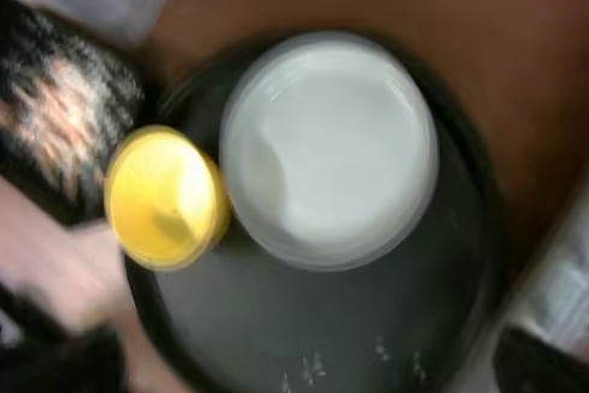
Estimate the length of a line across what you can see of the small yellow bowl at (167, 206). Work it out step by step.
Real span: about 12.6 cm
Edge pixels: (114, 158), (212, 244)
Apparent span = sqrt((212 - 114)^2 + (244 - 158)^2) = 130 px
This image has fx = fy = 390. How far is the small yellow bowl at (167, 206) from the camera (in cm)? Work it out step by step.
Distance from the camera = focal length * real span / apparent span = 390 * 12.6 / 130 = 37.8 cm
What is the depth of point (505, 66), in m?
0.301
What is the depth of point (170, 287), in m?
0.410
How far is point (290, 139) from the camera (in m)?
0.358
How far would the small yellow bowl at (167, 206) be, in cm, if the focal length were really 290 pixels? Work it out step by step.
Distance from the camera = focal length * real span / apparent span = 290 * 12.6 / 130 = 28.1 cm
